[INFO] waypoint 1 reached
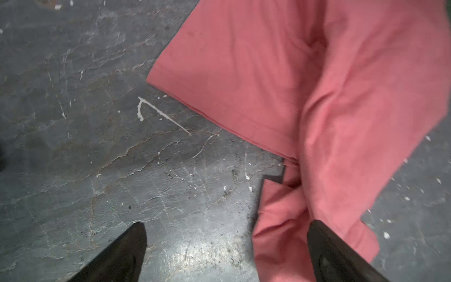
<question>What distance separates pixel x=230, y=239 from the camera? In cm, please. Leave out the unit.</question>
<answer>20.6</answer>
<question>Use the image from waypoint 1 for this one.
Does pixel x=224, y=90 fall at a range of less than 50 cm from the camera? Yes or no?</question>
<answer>yes</answer>
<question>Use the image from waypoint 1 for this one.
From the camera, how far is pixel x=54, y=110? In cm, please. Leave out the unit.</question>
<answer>18.8</answer>
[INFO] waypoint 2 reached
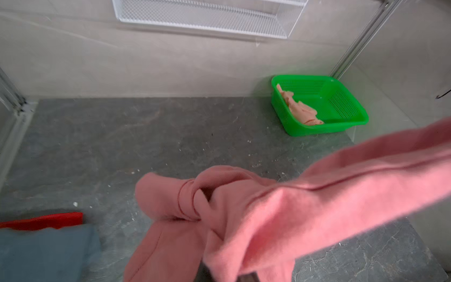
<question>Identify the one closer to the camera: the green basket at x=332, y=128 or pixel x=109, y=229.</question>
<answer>pixel x=109, y=229</answer>
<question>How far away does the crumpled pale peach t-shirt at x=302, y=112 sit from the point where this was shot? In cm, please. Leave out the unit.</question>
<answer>63.8</answer>
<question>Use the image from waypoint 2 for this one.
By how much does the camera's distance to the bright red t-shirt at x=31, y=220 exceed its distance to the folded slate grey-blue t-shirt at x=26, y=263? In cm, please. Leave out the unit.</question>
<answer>6.8</answer>
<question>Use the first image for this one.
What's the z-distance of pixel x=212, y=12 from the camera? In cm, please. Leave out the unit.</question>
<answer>21.4</answer>
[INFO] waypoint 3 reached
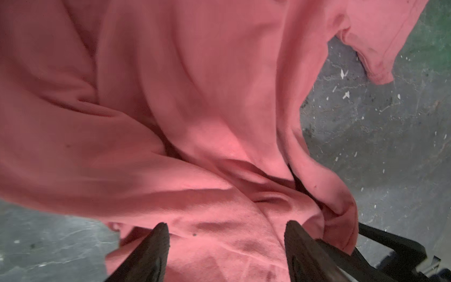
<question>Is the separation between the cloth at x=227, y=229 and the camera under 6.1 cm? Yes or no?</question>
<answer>no</answer>
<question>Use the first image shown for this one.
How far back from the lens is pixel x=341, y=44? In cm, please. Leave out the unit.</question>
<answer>18.2</answer>
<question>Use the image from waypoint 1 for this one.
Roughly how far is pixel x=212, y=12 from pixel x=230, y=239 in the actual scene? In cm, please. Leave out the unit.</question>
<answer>24.9</answer>
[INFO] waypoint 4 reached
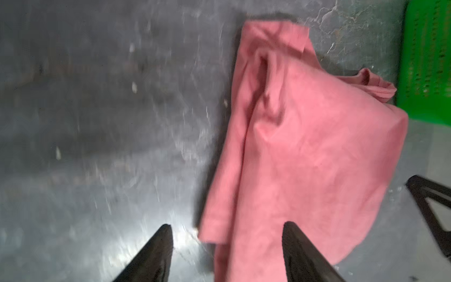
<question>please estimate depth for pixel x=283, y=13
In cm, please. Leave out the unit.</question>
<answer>17.2</answer>
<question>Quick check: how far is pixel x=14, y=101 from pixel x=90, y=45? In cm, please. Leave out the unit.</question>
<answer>4.7</answer>
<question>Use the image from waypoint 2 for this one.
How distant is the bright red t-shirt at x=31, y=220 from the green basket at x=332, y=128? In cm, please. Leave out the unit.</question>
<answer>88.2</answer>
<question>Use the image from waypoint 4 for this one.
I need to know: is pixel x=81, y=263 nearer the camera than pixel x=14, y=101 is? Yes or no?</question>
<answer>no</answer>
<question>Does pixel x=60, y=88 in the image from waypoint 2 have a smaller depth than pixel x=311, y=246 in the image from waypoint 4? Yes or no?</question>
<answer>no</answer>
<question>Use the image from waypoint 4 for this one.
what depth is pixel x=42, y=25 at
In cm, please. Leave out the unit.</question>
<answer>9.6</answer>
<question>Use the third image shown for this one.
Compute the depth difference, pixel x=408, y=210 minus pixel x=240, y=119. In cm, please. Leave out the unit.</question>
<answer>21.4</answer>
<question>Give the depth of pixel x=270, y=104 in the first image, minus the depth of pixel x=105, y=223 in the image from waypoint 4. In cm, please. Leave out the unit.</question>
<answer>9.1</answer>
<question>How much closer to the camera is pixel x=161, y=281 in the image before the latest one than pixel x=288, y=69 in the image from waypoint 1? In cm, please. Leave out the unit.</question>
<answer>12.7</answer>
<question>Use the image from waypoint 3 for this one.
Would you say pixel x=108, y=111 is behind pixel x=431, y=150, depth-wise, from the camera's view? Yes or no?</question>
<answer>no</answer>
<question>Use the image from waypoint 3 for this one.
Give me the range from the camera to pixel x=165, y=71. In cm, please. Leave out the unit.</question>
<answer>11.5</answer>
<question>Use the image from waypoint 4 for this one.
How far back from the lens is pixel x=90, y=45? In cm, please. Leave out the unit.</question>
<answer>10.7</answer>
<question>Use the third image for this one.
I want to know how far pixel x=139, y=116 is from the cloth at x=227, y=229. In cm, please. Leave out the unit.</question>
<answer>9.3</answer>
